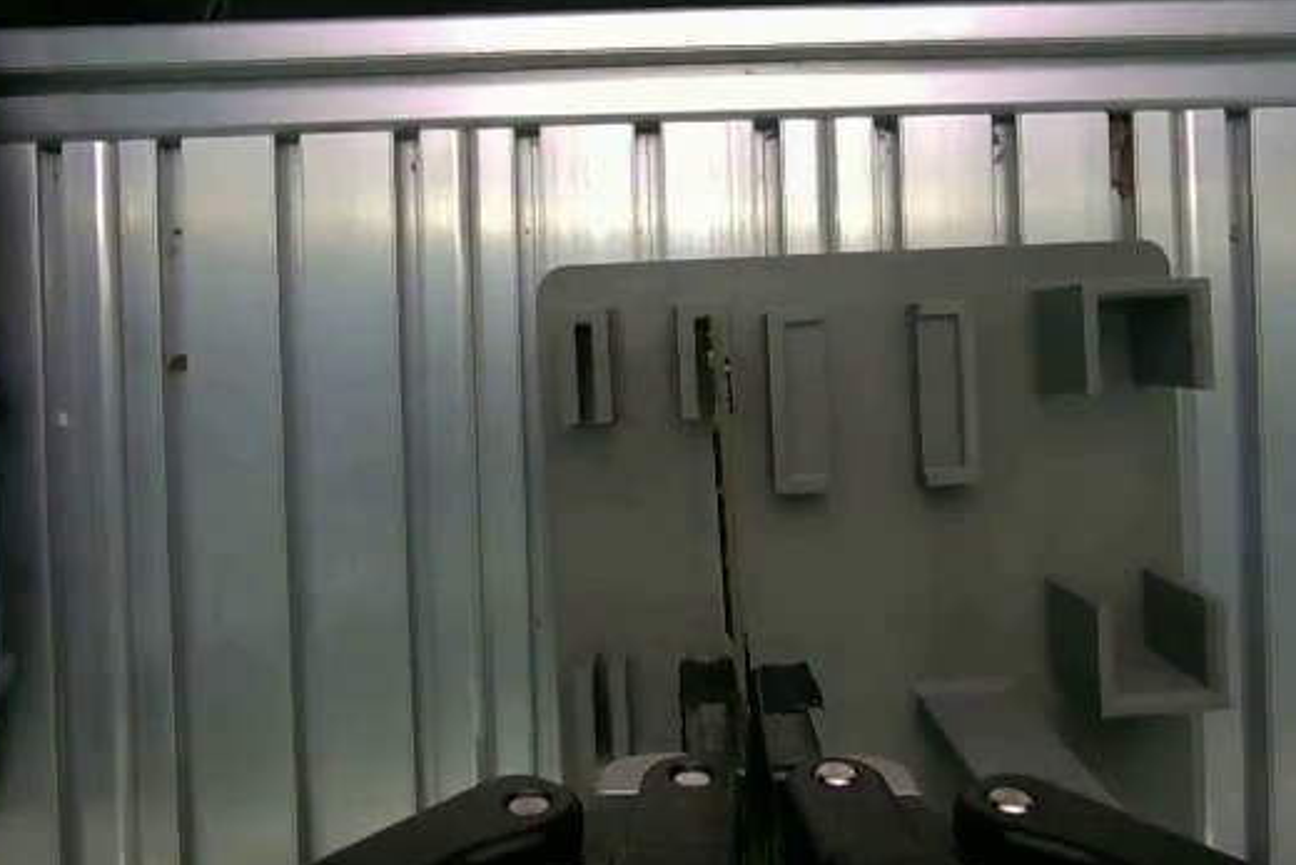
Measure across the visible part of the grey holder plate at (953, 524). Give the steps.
Real size ≈ 20.7 cm
Opposite edges: (553, 560), (1180, 532)
Apparent size = sqrt((1180 - 553)^2 + (560 - 532)^2) = 628 px
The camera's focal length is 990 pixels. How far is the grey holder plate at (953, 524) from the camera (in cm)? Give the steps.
Depth = focal length * real size / apparent size = 990 * 20.7 / 628 = 32.6 cm
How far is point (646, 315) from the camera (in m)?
0.321
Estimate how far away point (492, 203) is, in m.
0.329
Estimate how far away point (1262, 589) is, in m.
0.330
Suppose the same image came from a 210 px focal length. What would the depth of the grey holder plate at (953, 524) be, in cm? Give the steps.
Depth = focal length * real size / apparent size = 210 * 20.7 / 628 = 6.9 cm
